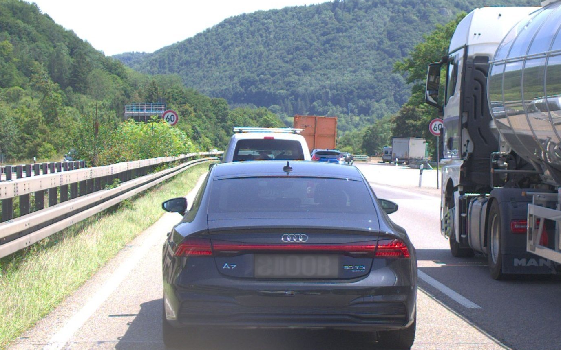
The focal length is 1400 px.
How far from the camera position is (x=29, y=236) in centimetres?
1479

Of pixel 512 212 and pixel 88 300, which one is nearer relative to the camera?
pixel 88 300

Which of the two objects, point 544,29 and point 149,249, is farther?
point 149,249

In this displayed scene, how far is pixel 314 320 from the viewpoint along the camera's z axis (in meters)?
9.20

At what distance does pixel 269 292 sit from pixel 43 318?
3268 mm

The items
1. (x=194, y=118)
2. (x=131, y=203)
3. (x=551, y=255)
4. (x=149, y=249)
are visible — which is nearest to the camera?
(x=551, y=255)

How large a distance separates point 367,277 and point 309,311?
479mm

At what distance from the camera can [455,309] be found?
44.5 ft

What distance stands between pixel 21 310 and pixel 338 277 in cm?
369

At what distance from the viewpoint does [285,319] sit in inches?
363

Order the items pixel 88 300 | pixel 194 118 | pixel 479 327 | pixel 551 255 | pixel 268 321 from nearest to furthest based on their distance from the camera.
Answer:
pixel 268 321, pixel 479 327, pixel 88 300, pixel 551 255, pixel 194 118

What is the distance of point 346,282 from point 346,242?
272 millimetres

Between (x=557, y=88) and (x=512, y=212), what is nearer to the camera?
(x=557, y=88)

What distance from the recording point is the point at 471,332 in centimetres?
1174

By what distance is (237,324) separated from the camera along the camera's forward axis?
9275 mm

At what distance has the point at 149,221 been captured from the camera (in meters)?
26.2

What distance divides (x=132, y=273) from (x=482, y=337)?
20.9 feet

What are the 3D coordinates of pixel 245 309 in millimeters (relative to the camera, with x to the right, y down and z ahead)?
(-233, 879, 9197)

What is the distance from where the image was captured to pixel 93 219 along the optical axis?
20291mm

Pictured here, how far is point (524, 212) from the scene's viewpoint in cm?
1586

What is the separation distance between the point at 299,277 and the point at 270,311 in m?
0.30

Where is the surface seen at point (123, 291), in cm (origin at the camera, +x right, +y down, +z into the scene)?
(-167, 123, 1483)

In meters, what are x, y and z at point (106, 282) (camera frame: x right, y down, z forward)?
(-1.97, 1.20, 15.74)
